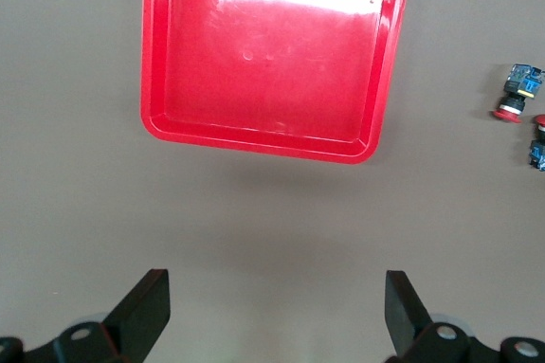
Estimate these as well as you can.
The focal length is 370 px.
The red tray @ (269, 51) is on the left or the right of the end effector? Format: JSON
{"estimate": "left"}
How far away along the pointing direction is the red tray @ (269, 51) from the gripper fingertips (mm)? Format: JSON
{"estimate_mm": 359}
